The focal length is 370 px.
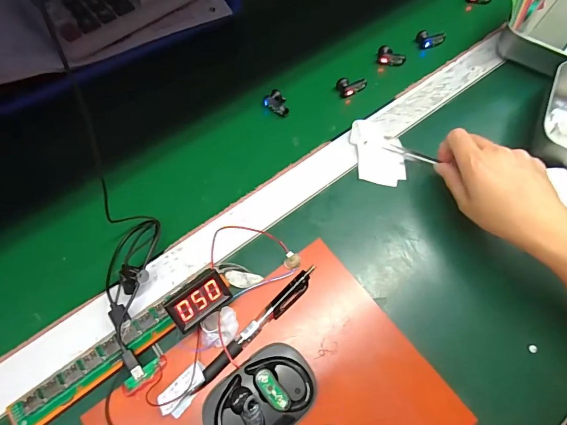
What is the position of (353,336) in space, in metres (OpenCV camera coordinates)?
(0.062, 0.110, 0.325)

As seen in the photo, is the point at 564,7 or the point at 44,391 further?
the point at 564,7

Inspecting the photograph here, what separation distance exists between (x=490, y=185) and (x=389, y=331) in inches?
6.20

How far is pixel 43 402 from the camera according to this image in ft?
0.965

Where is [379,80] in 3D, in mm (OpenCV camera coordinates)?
(122, -168, 468)

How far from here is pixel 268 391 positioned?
27.5cm

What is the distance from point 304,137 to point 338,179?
0.222 ft

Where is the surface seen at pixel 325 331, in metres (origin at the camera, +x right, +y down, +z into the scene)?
(0.037, 0.107, 0.327)

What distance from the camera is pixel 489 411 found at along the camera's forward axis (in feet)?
1.092

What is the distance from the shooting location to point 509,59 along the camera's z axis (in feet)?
1.536

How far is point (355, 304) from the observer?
13.27 inches

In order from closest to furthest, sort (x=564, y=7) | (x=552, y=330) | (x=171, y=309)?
1. (x=171, y=309)
2. (x=552, y=330)
3. (x=564, y=7)

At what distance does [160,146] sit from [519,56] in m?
0.450

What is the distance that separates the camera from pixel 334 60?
0.481 m

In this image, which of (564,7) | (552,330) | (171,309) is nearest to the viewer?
(171,309)

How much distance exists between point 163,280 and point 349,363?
0.189 m

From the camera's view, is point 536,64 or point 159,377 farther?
point 536,64

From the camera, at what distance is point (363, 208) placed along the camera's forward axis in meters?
0.393

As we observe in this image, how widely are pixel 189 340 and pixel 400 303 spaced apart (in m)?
0.199

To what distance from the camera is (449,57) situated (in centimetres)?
48.2

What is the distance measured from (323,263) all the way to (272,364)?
4.08 inches

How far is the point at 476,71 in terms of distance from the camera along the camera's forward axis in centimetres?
47.1
